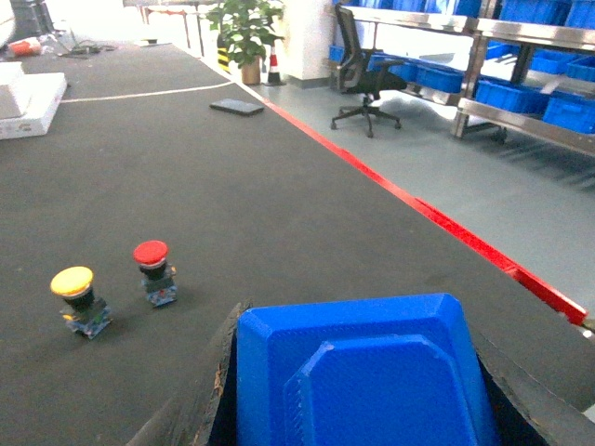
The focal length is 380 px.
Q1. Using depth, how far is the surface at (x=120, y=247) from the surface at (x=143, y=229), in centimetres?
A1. Just about 5.5 cm.

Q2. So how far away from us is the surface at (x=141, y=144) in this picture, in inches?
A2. Estimated at 36.2 in.

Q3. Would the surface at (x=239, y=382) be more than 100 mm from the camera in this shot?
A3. no

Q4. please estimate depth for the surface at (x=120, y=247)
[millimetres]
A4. I'd estimate 567 mm.

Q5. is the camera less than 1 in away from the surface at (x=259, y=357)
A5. no

